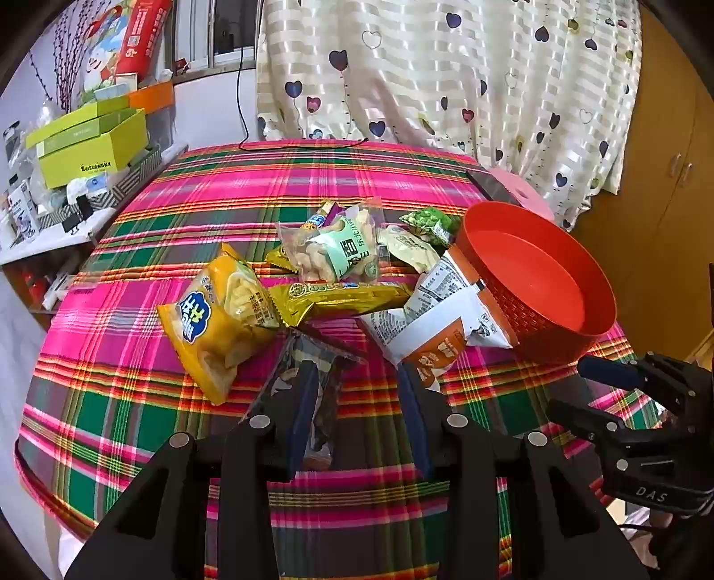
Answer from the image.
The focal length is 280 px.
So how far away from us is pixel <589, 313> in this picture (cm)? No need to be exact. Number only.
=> 25
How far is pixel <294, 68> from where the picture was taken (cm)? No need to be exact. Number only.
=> 46
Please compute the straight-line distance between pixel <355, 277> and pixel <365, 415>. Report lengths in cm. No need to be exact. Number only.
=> 11
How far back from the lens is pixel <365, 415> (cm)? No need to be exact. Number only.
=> 18
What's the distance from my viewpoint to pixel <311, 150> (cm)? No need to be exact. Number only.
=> 52
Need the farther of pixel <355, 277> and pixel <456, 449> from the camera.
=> pixel <355, 277>
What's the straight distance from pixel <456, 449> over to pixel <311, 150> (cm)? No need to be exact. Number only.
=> 59
